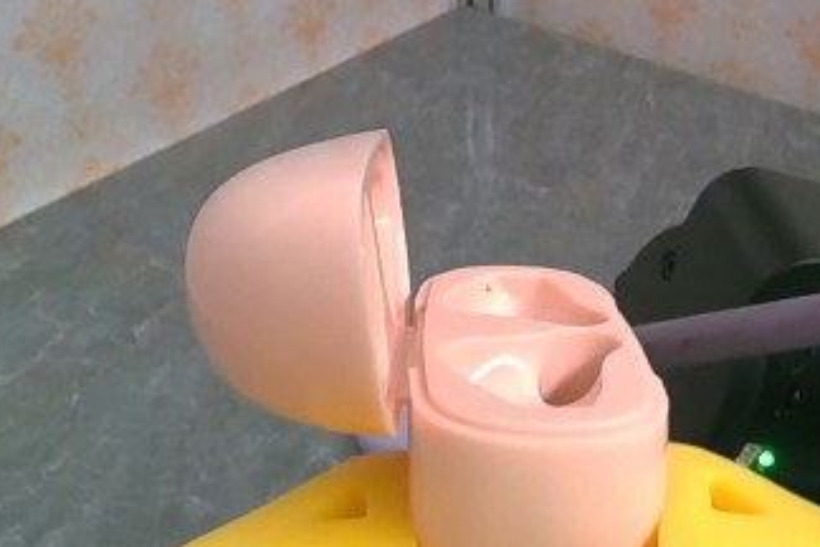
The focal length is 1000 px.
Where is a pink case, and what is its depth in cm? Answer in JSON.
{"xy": [573, 477], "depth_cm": 6.6}
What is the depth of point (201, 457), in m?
0.46
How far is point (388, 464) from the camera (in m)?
0.08
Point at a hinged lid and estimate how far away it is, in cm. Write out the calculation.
Location: (297, 244)
Edge pixels: (297, 150), (297, 419)
Size in pixels = 419 - 150 = 269 px
Physical size ≈ 2.1 cm
Depth = focal length · physical size / size in pixels = 1000 · 2.1 / 269 = 7.8 cm
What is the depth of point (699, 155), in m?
0.71
